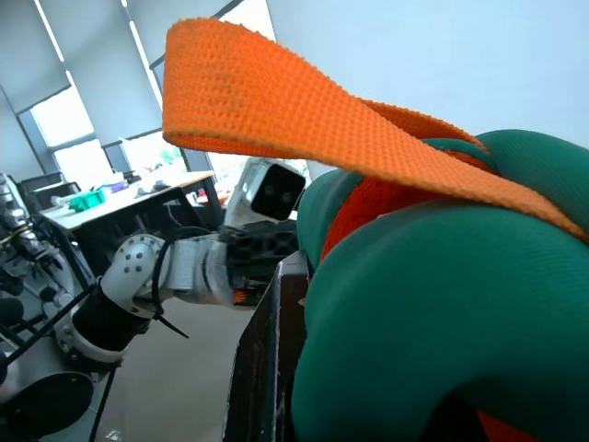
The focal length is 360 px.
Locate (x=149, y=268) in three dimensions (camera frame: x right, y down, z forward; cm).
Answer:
(-12.2, 4.2, 31.6)

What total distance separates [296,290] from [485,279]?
1.40 inches

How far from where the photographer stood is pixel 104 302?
0.322m

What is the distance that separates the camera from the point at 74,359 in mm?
327

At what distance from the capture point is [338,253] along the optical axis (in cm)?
6.2

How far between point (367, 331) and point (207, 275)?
0.849 feet

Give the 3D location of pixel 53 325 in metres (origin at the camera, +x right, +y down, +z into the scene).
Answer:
(-0.220, 0.098, 0.335)

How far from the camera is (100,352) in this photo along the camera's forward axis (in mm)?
329

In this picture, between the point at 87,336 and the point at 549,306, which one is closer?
the point at 549,306

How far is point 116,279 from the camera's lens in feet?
1.045

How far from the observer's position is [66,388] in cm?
32.2

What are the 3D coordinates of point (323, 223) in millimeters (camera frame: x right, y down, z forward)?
(7, 1, 75)

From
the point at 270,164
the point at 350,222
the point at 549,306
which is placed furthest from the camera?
the point at 270,164

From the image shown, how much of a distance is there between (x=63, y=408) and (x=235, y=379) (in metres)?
0.359

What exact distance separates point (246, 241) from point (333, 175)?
0.189 m

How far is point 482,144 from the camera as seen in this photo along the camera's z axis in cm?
7.0

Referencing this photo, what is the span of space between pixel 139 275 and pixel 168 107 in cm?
28.9

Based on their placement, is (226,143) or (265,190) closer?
(226,143)

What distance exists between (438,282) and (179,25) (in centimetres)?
5.8

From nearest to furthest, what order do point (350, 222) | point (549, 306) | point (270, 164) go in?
point (549, 306)
point (350, 222)
point (270, 164)

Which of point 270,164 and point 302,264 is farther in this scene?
point 270,164

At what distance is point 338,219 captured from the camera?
7.0cm

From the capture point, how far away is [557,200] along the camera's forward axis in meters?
0.054
